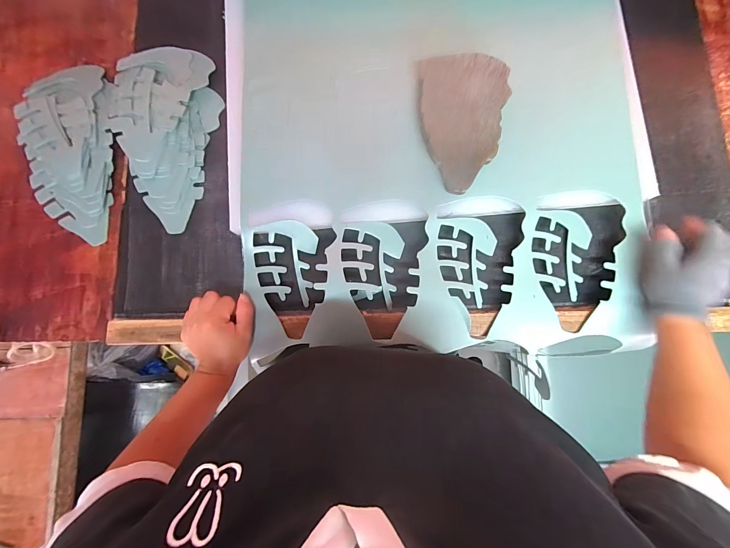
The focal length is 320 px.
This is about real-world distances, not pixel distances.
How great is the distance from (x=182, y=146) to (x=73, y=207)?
0.190 metres

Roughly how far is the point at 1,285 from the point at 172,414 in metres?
0.365

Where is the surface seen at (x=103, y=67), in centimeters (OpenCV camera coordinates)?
(-41.3, -32.6, 50.0)

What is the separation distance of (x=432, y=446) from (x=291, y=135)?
1.391 feet

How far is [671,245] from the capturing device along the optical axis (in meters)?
0.382

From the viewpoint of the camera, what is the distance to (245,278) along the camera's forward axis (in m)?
0.440

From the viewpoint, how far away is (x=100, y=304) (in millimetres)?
462

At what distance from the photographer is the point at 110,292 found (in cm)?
46.5

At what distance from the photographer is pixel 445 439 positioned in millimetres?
204

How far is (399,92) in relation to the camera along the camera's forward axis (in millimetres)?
449

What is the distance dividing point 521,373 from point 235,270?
1.600ft

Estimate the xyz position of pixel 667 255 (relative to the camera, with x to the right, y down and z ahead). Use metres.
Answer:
(0.368, -0.023, 0.385)

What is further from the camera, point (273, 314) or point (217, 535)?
point (273, 314)

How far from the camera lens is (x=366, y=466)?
0.185 meters

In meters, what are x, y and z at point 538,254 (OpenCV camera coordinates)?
(0.242, -0.028, 0.441)

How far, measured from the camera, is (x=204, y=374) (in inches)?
15.67

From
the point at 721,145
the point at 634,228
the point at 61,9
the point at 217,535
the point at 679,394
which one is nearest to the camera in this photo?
the point at 217,535

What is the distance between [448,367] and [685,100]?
57.9cm

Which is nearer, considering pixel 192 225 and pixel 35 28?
pixel 192 225

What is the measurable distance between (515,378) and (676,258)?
0.276m

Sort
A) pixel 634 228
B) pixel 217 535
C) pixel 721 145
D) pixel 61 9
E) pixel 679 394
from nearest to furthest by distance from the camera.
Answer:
pixel 217 535 → pixel 679 394 → pixel 634 228 → pixel 721 145 → pixel 61 9

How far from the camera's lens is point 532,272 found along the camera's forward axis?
434mm

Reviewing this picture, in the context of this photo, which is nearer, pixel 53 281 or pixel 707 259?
pixel 707 259
